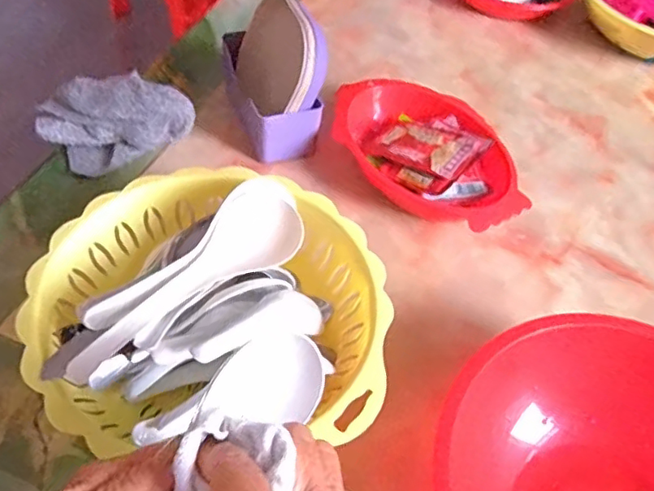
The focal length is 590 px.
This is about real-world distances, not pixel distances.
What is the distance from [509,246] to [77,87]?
1.441 ft

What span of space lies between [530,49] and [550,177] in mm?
243

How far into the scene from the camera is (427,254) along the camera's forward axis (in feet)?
1.78

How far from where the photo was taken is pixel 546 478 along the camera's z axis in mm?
417

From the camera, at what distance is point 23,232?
0.51 m

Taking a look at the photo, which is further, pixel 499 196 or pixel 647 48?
pixel 647 48

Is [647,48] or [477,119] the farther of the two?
[647,48]

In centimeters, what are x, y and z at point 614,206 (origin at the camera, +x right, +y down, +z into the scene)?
(29.3, -4.0, 60.7)

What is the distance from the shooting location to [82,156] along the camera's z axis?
0.57 metres

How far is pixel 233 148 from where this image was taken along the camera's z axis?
24.27 inches

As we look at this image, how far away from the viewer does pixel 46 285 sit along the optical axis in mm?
407

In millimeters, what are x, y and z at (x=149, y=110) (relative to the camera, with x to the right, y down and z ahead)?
(-168, -127, 551)

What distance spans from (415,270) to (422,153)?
117 millimetres

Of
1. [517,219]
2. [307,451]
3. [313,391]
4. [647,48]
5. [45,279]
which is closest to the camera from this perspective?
[307,451]

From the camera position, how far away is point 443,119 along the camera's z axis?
615mm

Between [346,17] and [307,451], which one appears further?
[346,17]

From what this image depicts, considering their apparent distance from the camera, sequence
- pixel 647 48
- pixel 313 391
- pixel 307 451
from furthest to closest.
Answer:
pixel 647 48 → pixel 313 391 → pixel 307 451

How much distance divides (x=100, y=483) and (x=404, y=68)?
1.951 feet

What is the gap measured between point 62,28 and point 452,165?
56.86 inches

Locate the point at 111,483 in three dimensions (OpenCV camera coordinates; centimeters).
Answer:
(-9.6, 10.6, 25.9)

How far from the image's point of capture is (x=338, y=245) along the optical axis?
0.47 metres

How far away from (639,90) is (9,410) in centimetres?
76.5

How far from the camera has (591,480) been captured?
1.371ft
